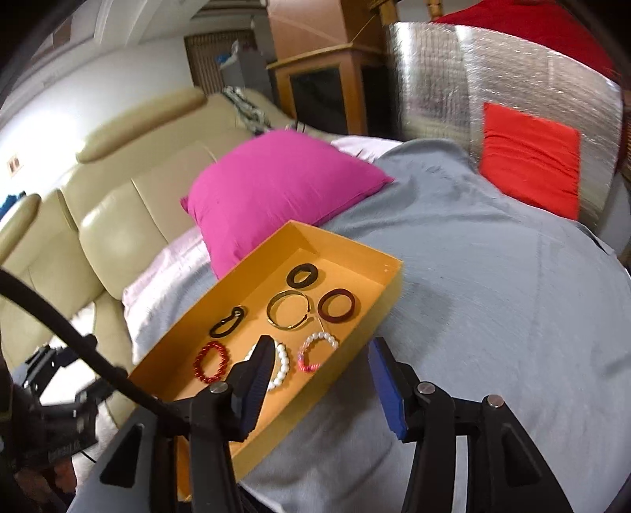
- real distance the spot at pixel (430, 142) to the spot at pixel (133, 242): 85.1 cm
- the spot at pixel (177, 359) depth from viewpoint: 30.3 cm
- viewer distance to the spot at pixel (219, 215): 40.3 cm
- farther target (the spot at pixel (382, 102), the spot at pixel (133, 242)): The spot at pixel (382, 102)
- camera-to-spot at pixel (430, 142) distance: 55.1 cm
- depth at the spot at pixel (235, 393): 7.7 cm
